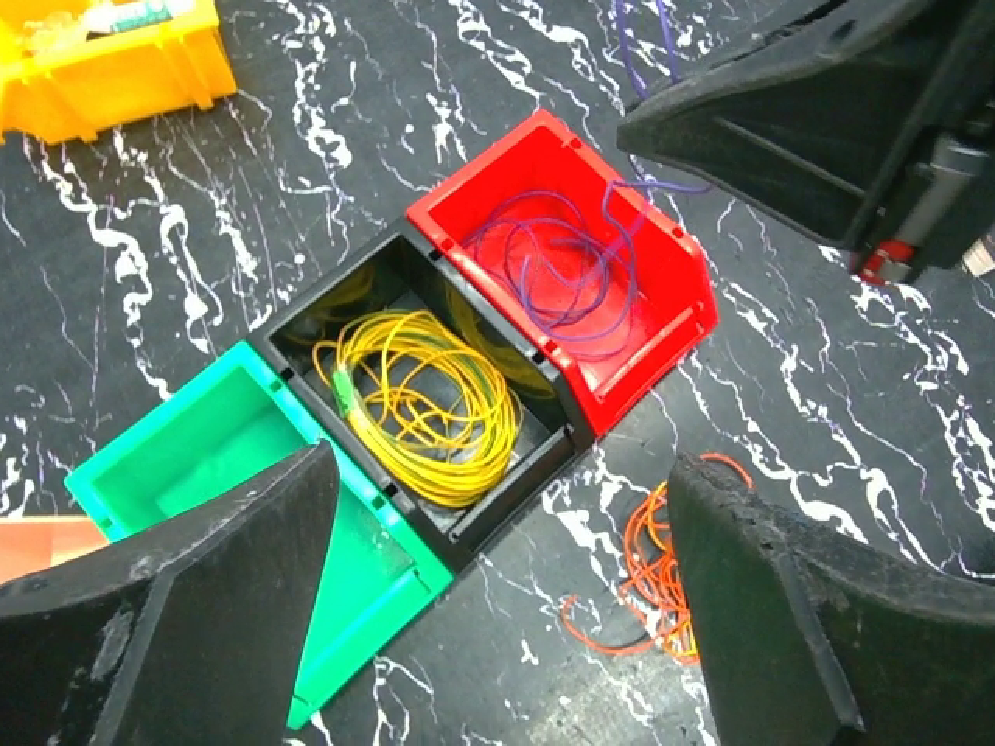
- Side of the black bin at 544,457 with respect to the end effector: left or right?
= right
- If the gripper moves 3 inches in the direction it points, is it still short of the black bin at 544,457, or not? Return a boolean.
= true
